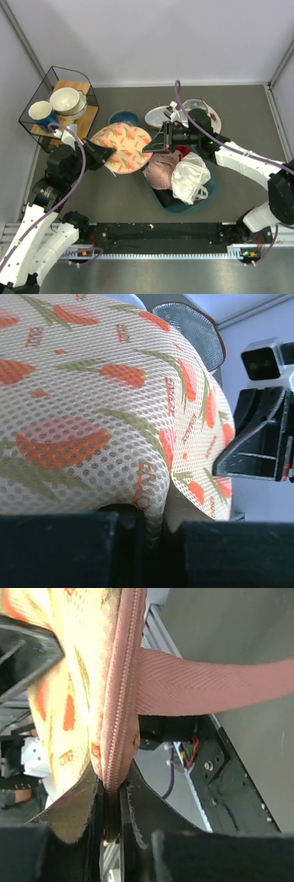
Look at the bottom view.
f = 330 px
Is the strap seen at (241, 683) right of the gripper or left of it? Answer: right
